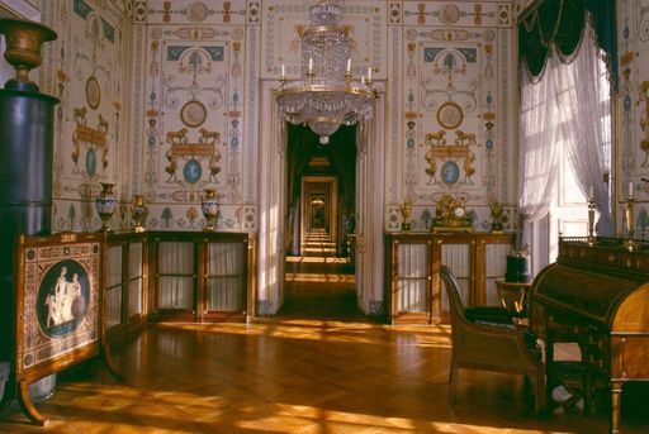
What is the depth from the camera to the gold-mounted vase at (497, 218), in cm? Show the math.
Edges: (496, 201), (498, 231)
Actual size across the line of sight: about 37.3 cm
Size in the image = sqrt((498 - 496)^2 + (231 - 201)^2) = 30 px
Focal length: about 490 px
Depth = focal length * actual size / size in the image = 490 * 37.3 / 30 = 609.2 cm
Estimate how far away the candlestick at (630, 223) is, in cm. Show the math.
Edges: (628, 198), (630, 251)
Actual size across the line of sight: about 34.4 cm
Size in the image = sqrt((630 - 628)^2 + (251 - 198)^2) = 53 px
Depth = focal length * actual size / size in the image = 490 * 34.4 / 53 = 318.0 cm
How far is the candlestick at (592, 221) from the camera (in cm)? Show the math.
Edges: (592, 197), (591, 245)
Actual size across the line of sight: about 35.3 cm
Size in the image = sqrt((592 - 591)^2 + (245 - 197)^2) = 48 px
Depth = focal length * actual size / size in the image = 490 * 35.3 / 48 = 360.4 cm
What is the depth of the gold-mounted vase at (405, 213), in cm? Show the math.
Edges: (406, 198), (404, 231)
Actual size across the line of sight: about 39.3 cm
Size in the image = sqrt((406 - 404)^2 + (231 - 198)^2) = 33 px
Depth = focal length * actual size / size in the image = 490 * 39.3 / 33 = 583.5 cm
